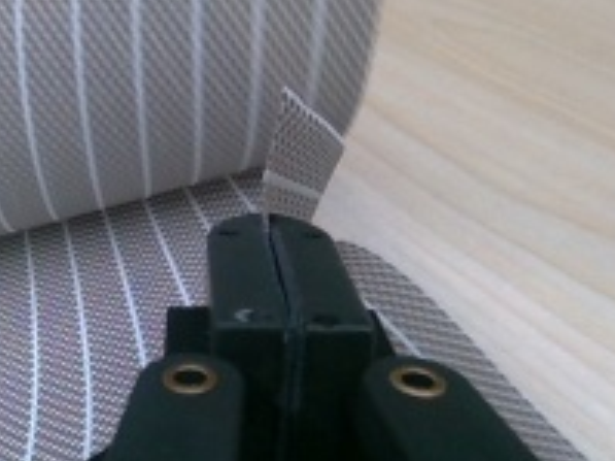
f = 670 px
What distance is pixel 421,17 from the camera at?
Approx. 26.2 centimeters
what depth is pixel 499,66 at
Approx. 24.7 centimeters
Find the distance between pixel 338,35 and the camera.
Approx. 15.6 centimeters
Who's farther from the camera here, the mat at 298,140 or pixel 610,382?
Pixel 610,382
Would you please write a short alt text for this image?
Black gripper holding the corner of a striped grey woven mat on a light wooden surface.
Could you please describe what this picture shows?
A black two-fingered gripper pinches the corner of a grey woven material with white stripes, part of which is rolled or folded over, on a pale wood-grain surface.
